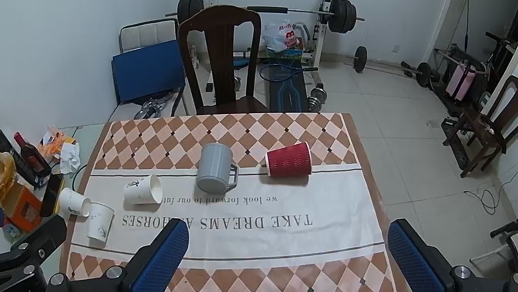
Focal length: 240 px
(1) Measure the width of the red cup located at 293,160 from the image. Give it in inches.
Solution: 2.8 in
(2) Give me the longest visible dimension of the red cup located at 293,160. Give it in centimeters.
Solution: 10.3 cm
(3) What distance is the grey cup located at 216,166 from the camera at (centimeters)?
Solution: 51.6 cm
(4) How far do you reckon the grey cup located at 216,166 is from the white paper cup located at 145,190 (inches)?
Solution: 7.0 in
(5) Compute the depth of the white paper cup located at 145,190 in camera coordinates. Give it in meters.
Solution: 0.467 m
